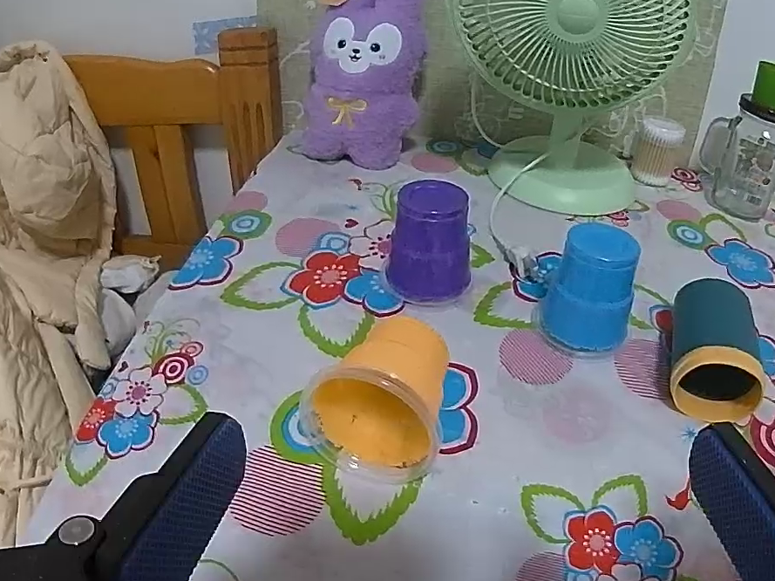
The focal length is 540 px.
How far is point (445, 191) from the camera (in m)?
0.402
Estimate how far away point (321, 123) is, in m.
0.579
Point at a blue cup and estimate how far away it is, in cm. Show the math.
Pixel: (591, 288)
Edge pixels: (570, 351), (618, 228)
Size in pixels = √((618 − 570)² + (351 − 228)²) = 132 px
True size ≈ 9.4 cm
Distance = focal length × true size ÷ size in pixels = 540 × 9.4 ÷ 132 = 38.5 cm
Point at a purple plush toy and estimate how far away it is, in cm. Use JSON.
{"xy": [363, 74], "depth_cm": 55.1}
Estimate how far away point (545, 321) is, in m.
0.388
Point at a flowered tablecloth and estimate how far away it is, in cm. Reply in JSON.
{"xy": [546, 528], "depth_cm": 26.6}
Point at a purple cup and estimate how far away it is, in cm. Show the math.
Pixel: (430, 242)
Edge pixels: (428, 179), (428, 304)
Size in pixels = 304 − 179 = 125 px
True size ≈ 9.5 cm
Distance = focal length × true size ÷ size in pixels = 540 × 9.5 ÷ 125 = 41.0 cm
